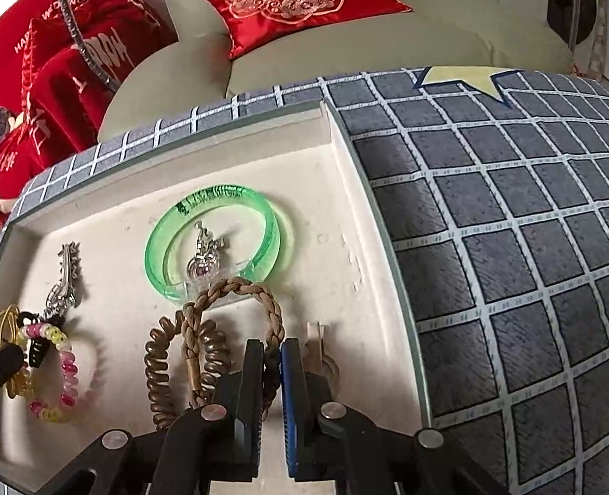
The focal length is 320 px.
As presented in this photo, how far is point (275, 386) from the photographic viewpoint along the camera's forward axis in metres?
0.117

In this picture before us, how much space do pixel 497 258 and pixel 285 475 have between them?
14.2 centimetres

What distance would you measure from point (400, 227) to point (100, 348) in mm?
181

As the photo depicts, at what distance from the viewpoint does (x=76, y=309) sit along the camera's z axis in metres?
0.168

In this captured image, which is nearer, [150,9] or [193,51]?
[193,51]

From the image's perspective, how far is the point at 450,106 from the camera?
213 millimetres

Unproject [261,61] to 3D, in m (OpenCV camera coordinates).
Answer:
(-0.071, -0.353, 0.526)

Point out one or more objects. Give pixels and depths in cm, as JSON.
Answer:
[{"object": "small black clip", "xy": [36, 351], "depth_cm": 14.3}]

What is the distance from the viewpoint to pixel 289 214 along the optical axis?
177mm

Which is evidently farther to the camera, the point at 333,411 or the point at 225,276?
the point at 225,276

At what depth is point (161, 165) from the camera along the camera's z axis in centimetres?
19.6

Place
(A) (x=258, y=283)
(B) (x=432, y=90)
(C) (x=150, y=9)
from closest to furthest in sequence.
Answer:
(A) (x=258, y=283)
(B) (x=432, y=90)
(C) (x=150, y=9)

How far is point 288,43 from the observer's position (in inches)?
21.05

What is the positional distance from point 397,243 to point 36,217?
11.08 inches

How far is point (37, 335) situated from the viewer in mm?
136

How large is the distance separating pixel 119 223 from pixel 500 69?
1.205 feet

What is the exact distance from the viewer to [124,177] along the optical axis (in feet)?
0.644

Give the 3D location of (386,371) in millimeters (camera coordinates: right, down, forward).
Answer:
(35, 51, 124)
